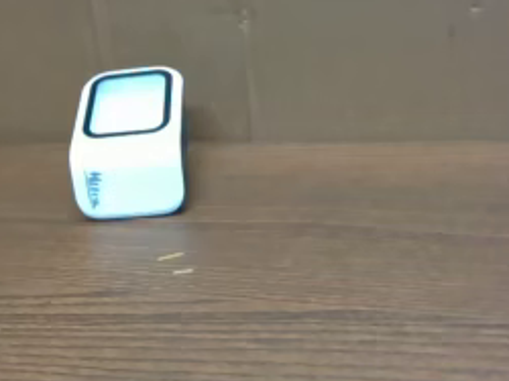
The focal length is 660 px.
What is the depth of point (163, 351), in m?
0.387
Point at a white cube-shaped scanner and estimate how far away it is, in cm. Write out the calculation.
Position in the image: (125, 155)
Endpoints: (71, 145), (181, 141)
Apparent size = sqrt((181 - 71)^2 + (145 - 141)^2) = 110 px
Actual size ≈ 8.9 cm
Depth = focal length * actual size / apparent size = 660 * 8.9 / 110 = 53.4 cm
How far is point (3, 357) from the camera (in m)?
0.401
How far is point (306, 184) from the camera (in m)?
0.551
